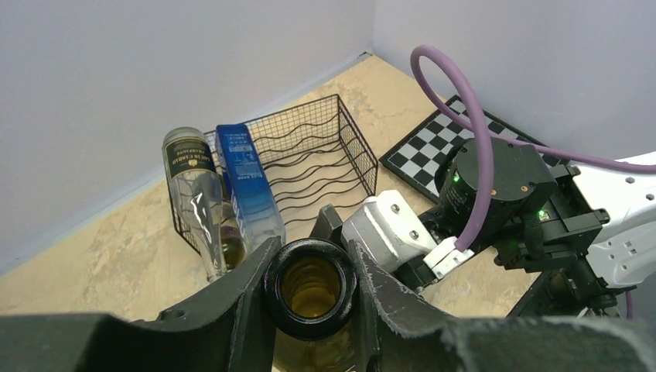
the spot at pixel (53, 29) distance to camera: 50.8 centimetres.
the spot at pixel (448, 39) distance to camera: 82.9 centimetres.
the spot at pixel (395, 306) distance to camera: 7.6 centimetres.
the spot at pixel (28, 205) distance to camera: 64.2 centimetres.
